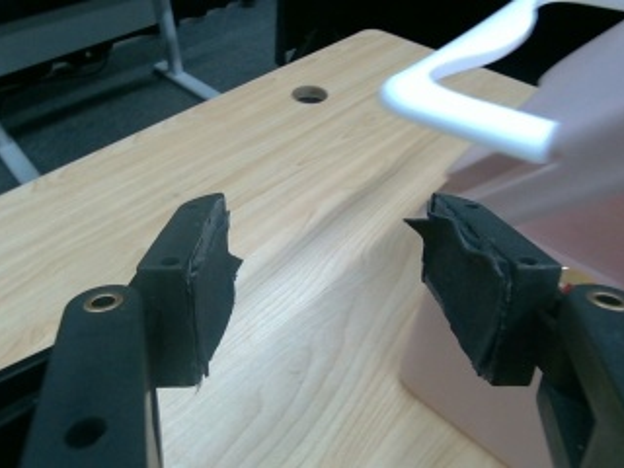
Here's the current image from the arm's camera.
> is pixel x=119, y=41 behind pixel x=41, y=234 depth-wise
yes
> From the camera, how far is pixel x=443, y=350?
10.0 inches
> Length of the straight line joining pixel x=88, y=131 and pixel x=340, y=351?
64.4 inches
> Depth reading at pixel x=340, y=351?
12.7 inches
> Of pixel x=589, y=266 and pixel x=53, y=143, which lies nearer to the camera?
pixel x=589, y=266
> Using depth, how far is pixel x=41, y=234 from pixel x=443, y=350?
14.4 inches
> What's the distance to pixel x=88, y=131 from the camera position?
63.3 inches
